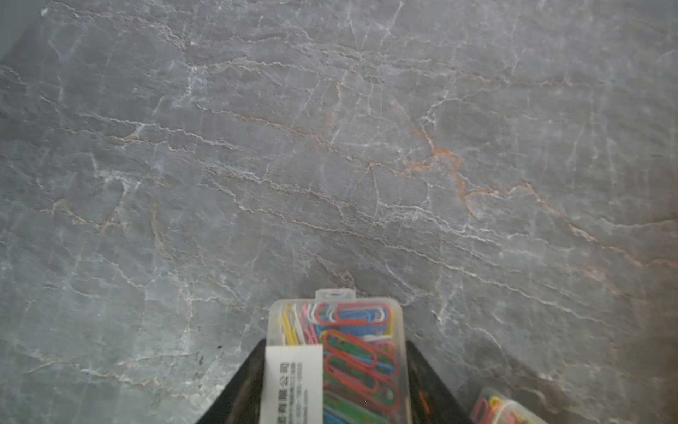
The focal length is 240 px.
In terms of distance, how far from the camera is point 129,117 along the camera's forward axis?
0.453ft

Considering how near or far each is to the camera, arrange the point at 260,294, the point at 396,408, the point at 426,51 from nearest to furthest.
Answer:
1. the point at 396,408
2. the point at 260,294
3. the point at 426,51

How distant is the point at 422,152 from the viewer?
0.135m

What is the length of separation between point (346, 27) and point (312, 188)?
0.323ft

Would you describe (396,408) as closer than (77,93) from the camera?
Yes

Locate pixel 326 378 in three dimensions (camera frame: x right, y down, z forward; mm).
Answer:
(-3, 49, 75)

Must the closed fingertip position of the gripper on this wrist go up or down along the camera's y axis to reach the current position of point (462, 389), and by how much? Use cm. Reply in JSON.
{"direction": "down", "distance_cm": 3.0}

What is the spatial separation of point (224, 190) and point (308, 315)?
3.34 inches

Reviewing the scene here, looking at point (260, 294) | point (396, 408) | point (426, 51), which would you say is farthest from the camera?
point (426, 51)

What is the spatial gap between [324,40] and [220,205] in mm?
112

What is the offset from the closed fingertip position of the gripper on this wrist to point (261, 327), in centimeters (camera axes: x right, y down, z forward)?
(-3.8, 0.3, 2.5)

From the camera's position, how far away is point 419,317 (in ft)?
0.397

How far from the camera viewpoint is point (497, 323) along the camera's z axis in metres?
0.120

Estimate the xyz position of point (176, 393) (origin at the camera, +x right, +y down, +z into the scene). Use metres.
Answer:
(-0.078, 0.082, 0.116)

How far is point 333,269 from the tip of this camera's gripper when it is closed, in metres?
0.038

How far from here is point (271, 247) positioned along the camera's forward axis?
12.7cm

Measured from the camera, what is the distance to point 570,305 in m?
0.122

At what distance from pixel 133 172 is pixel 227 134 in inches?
2.19

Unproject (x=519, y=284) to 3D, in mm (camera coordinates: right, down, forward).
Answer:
(95, 34, 123)

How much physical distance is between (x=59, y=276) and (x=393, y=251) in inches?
6.97

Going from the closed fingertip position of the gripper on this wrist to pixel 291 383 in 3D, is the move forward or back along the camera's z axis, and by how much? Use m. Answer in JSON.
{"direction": "back", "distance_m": 0.019}

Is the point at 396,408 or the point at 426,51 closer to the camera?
the point at 396,408

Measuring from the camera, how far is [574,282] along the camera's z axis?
12.3cm

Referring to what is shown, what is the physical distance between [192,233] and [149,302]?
0.038 meters

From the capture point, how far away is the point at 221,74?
0.142 meters

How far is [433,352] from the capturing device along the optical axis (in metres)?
0.118

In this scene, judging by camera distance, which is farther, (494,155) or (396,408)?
(494,155)
